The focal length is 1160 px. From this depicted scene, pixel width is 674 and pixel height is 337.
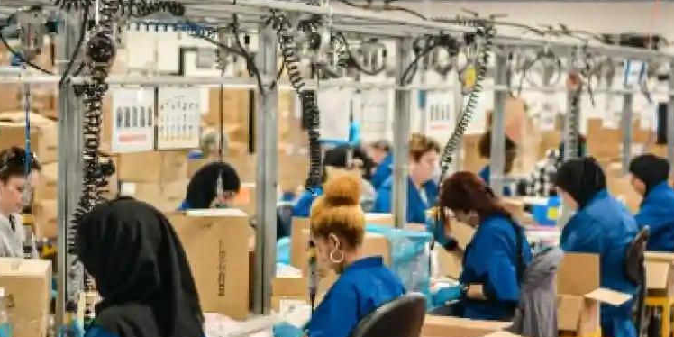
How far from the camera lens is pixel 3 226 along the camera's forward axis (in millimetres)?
4329

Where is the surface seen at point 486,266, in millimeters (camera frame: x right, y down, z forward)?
(583, 382, 4544)

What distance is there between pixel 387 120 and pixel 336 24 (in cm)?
286

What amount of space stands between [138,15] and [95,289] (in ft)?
2.55

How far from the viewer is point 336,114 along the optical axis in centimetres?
490

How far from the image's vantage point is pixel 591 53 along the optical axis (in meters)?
6.80

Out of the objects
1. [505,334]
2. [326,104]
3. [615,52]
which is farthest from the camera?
[615,52]

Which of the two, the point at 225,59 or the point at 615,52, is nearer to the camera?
the point at 225,59

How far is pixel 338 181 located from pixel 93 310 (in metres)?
0.95

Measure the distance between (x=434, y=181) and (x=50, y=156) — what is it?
2.43m

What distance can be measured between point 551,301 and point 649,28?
770 centimetres

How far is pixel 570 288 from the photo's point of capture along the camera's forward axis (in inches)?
210

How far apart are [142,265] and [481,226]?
2236 mm

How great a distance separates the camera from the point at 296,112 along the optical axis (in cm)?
849

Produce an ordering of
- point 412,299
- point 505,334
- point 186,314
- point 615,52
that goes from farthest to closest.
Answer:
point 615,52
point 505,334
point 412,299
point 186,314

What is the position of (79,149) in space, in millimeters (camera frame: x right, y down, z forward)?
(-681, -51, 3079)

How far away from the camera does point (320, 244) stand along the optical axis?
356 centimetres

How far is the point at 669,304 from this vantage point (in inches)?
232

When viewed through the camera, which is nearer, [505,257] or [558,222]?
[505,257]

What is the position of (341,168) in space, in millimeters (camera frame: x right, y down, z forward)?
(34, -3, 7871)

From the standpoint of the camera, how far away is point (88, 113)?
3.03 meters

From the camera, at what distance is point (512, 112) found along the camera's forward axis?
809 cm
